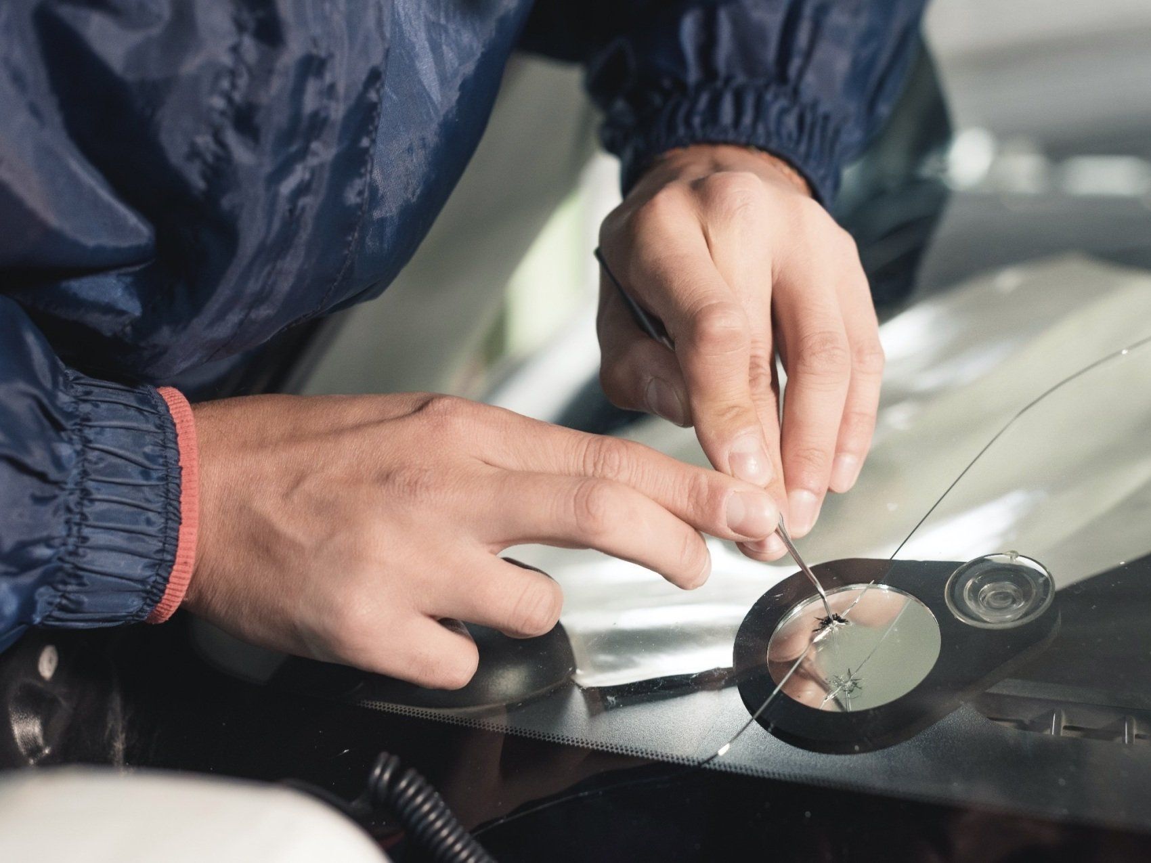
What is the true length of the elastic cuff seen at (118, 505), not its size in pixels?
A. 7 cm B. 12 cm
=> A
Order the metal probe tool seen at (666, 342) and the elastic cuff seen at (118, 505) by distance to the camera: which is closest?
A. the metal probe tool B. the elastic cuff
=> B
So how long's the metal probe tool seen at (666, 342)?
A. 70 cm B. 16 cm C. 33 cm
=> B
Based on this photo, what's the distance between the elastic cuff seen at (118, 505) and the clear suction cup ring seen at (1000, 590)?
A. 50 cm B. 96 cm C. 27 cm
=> C
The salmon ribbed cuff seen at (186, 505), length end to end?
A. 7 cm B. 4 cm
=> A
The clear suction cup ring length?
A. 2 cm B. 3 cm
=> B
